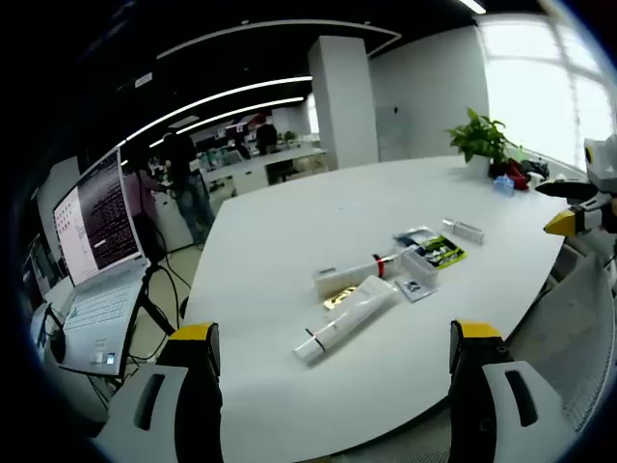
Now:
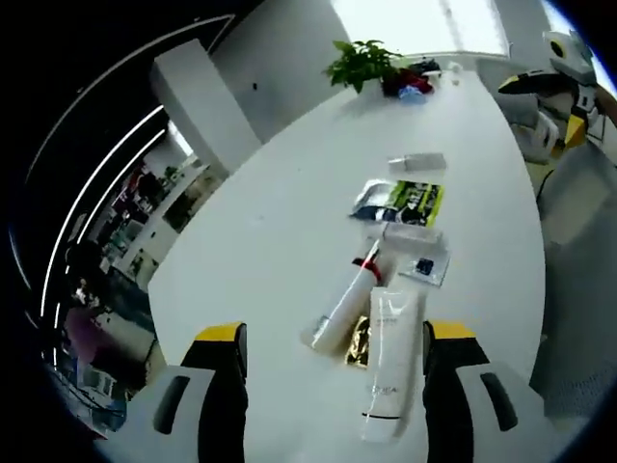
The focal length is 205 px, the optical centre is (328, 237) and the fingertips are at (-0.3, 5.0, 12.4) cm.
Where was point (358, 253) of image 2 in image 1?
[379, 253]
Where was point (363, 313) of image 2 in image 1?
[356, 285]
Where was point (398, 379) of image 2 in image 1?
[343, 324]
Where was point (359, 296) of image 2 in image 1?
[360, 274]
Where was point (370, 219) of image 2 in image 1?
[404, 244]
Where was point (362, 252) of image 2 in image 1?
[382, 254]
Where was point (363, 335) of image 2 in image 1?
[345, 296]
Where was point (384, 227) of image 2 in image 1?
[405, 250]
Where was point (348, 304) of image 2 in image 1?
[351, 274]
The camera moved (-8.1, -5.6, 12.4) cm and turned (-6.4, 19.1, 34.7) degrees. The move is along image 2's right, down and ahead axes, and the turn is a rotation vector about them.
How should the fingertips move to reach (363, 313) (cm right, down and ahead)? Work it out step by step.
In image 1: (356, 285)
Lens distortion: small
Corrected for the turn = (356, 285) rotated by (6.4, -19.1, -34.7) degrees = (306, 258)
Disparity in x = 306 - 363 = -57 px
Pixels from centre = 306 - 328 = -22 px
Depth = (focal length · move right - pixels from centre · move ahead) / disparity = (205 · (-8.1) - (-22) · 12.4) / (-57) = (-1660.5 - (-272.8)) / (-57) = -1387.7 / (-57) = 24.3 cm
Right of the camera ≈ 4.5 cm
Down from the camera ≈ 9.5 cm
Offset = (right, down, depth) - fingertips = (4.5, 9.5, 24.3) - (-0.3, 5.0, 12.4) = (4.8, 4.5, 11.9) cm
Is that point where the fingertips would close? no
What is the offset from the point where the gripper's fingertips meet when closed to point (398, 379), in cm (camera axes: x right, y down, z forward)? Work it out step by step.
In image 1: (343, 324)
Lens distortion: too large to triangulate
Estimated depth ≈ 16.3 cm
Right of the camera ≈ 7.1 cm
Down from the camera ≈ 14.4 cm
Offset = (right, down, depth) - fingertips = (7.1, 14.4, 16.3) - (-0.3, 5.0, 12.4) = (7.4, 9.4, 3.9) cm
Is that point where the fingertips would close? no
